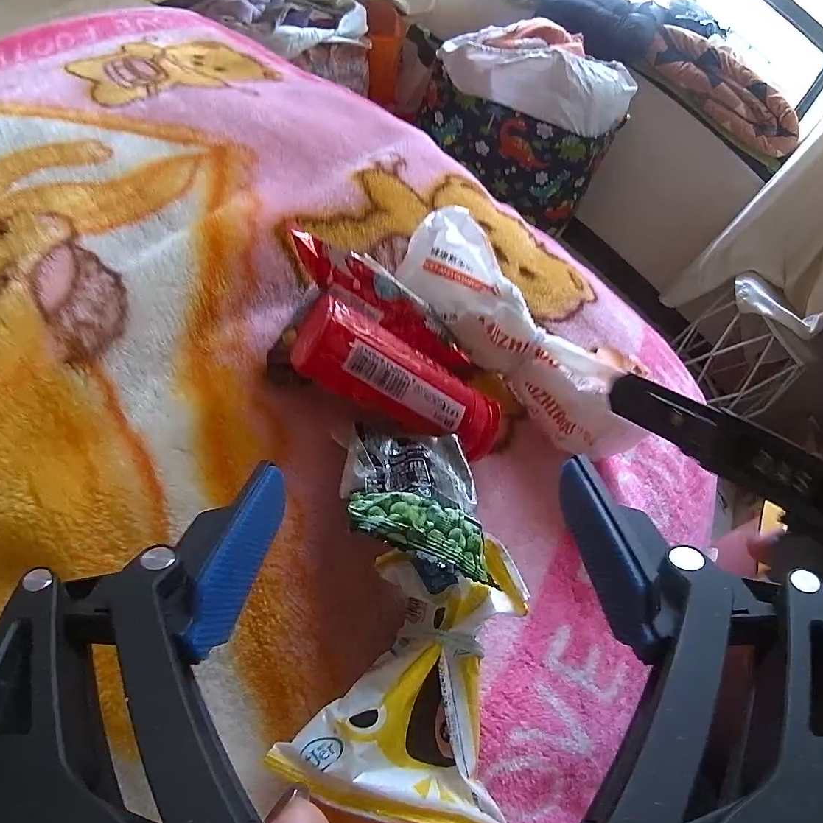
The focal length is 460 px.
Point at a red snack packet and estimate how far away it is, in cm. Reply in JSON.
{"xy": [357, 281], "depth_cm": 19.3}
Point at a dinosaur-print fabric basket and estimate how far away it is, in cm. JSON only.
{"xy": [533, 164], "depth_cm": 101.8}
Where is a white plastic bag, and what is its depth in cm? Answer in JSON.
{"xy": [562, 384], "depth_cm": 21.5}
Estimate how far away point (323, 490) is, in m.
0.163
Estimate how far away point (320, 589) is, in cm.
14.0
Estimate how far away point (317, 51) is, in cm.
100.3
